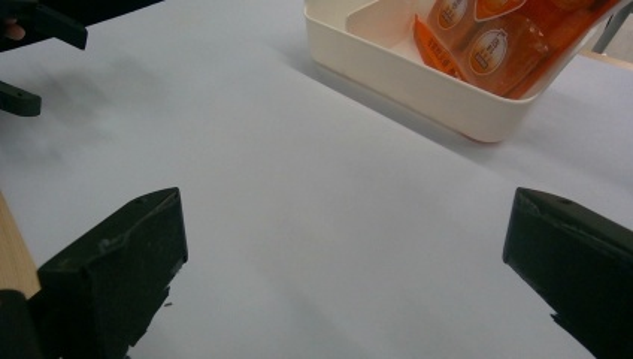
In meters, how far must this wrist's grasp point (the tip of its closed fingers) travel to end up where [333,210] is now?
0.125

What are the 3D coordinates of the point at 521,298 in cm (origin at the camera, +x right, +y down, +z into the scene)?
(12.3, 7.1, 19.2)

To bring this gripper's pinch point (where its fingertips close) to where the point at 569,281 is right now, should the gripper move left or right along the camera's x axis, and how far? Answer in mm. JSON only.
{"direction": "right", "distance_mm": 45}

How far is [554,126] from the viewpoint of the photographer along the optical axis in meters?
0.282

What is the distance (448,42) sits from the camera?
1.003ft

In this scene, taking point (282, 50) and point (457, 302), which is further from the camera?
point (282, 50)

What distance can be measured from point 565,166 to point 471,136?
0.074 m

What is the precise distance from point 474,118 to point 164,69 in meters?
0.322

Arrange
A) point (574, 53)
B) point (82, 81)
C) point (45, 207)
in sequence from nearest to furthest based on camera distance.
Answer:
point (574, 53), point (45, 207), point (82, 81)

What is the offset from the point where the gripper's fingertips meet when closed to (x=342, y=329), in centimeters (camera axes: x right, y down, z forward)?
(0.6, 8.0, 7.3)

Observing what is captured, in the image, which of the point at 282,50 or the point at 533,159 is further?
the point at 282,50

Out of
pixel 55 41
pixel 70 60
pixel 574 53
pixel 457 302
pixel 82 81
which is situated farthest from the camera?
pixel 55 41

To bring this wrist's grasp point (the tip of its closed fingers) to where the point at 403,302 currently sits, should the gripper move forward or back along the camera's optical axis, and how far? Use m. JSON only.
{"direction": "forward", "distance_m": 0.081}

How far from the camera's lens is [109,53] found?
15.36 inches

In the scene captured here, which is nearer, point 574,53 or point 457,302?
point 457,302

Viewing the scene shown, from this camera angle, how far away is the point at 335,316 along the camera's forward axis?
19.0 cm

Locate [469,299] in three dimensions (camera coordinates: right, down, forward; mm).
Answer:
(92, 72, 193)

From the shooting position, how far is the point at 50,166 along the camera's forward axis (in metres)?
0.276

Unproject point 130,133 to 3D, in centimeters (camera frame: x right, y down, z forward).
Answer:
(-17.1, -4.2, 29.8)

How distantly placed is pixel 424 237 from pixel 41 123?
14.35 inches

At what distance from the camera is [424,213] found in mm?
232

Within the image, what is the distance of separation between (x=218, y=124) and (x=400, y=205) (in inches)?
7.07

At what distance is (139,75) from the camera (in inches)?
14.09

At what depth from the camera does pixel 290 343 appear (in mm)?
182

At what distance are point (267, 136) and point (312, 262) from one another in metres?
0.127

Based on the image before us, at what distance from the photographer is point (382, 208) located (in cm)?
23.6

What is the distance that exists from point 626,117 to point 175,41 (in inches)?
18.85
